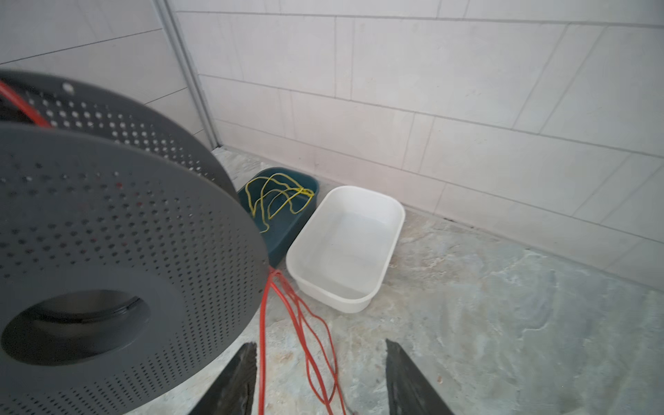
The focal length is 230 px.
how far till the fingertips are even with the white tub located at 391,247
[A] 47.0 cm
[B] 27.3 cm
[B]
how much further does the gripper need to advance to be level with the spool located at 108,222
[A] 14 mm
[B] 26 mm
[B]
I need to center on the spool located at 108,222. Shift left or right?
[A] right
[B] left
[B]
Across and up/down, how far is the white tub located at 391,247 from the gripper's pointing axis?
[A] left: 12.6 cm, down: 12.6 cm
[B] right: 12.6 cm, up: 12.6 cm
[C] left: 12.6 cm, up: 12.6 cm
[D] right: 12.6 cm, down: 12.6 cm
[D]
